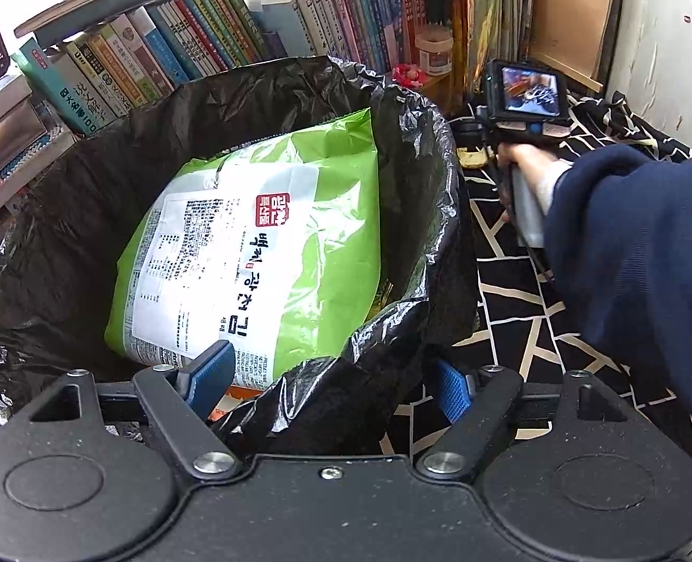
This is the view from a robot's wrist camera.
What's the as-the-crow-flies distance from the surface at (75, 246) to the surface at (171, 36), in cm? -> ~22.5 centimeters.
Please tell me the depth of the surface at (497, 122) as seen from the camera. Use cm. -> ~31.0 centimeters.
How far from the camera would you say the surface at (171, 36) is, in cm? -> ~30.0 centimeters.
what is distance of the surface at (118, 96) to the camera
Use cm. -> ~29.3 centimeters.
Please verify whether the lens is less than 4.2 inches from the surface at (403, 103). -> No.
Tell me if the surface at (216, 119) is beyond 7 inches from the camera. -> Yes.
